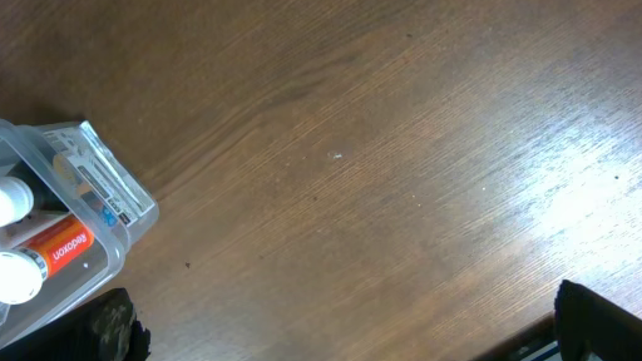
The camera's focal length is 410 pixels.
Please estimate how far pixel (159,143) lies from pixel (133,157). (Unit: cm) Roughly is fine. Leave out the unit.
3

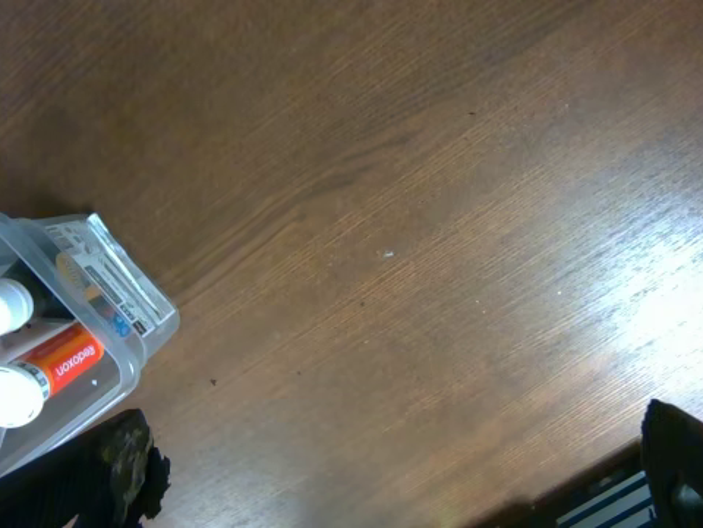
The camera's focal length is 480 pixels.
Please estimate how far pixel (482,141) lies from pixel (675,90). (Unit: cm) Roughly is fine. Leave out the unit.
14

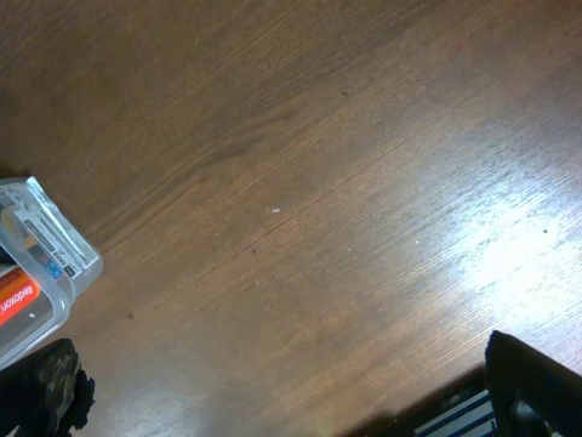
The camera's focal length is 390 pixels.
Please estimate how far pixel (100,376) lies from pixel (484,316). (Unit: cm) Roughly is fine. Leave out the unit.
39

